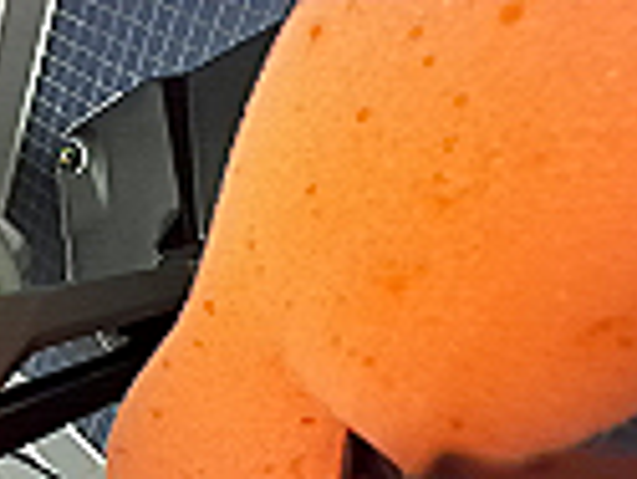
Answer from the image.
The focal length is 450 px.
(1) I'd like the distance from the camera to the dark blue floor at (135,38). Measure in mm. Return JSON.
Solution: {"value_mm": 940}
(2) I'd like the distance from the camera to the surface at (165,104). Measure in mm. Return JSON.
Solution: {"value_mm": 574}
(3) I'd like the distance from the camera to the surface at (68,293). Measure in mm. Return JSON.
Solution: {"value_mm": 248}
(4) I'd like the distance from the camera to the surface at (2,308). Measure in mm. Return JSON.
Solution: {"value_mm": 221}
(5) I'd like the distance from the camera to the surface at (150,231). Measure in mm. Return JSON.
Solution: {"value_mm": 572}
(6) I'd like the distance from the camera to the surface at (17,211). Measure in mm. Return JSON.
Solution: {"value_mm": 1155}
